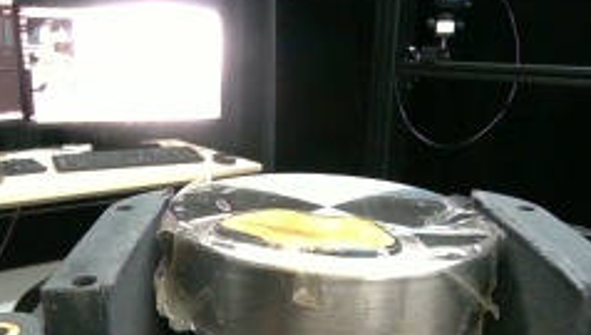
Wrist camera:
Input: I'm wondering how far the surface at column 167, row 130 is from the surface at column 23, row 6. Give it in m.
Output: ~0.59 m
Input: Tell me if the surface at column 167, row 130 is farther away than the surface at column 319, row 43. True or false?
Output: true
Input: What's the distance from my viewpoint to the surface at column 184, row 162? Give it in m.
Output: ~1.56 m
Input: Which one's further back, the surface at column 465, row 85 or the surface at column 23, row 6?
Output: the surface at column 23, row 6
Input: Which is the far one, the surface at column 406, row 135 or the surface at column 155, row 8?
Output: the surface at column 155, row 8
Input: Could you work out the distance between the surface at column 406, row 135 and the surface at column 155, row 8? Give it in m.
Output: ~0.89 m
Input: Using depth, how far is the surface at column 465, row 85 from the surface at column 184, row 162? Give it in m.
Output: ~0.79 m
